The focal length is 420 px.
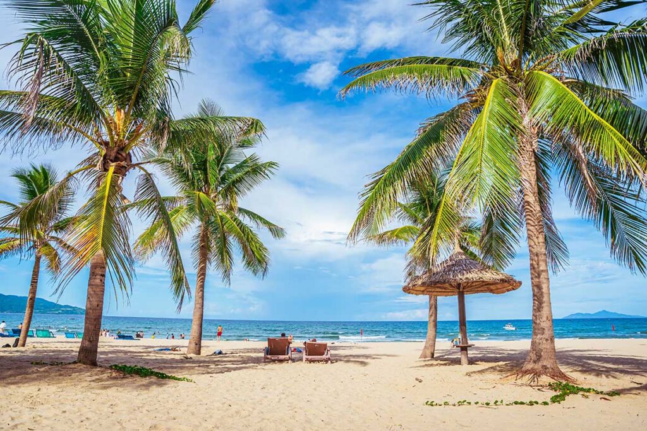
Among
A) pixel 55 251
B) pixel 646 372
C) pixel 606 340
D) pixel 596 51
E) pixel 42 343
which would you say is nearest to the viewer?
pixel 596 51

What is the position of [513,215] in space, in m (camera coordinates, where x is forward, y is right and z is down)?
(6.68, 2.99, 0.00)

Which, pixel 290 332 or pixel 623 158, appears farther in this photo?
pixel 290 332

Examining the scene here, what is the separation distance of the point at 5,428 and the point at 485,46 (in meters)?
10.3

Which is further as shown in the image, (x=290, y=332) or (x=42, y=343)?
(x=290, y=332)

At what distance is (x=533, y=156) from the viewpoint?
345 inches

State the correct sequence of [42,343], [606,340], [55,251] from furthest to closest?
[606,340]
[42,343]
[55,251]

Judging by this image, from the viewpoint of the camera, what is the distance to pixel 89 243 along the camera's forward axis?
21.4 feet

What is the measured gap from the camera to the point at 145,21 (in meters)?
7.63

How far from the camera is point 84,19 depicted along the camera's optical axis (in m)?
7.78

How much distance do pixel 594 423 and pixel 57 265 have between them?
16770mm

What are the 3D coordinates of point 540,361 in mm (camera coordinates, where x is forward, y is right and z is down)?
(8242, 4217, 2848)

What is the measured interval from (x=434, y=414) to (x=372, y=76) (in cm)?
689

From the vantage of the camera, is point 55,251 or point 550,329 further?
point 55,251

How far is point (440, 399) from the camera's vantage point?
24.2 feet

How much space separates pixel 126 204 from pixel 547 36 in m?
9.34

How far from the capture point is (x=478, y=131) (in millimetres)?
6262

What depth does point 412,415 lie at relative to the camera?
6051 millimetres

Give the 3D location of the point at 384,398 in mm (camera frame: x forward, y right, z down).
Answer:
(7516, 1080, 3247)

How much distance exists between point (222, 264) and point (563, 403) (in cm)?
1123

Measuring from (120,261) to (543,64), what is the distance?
9.14m

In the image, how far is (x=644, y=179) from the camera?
5.89m

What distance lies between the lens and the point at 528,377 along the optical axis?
8188 mm
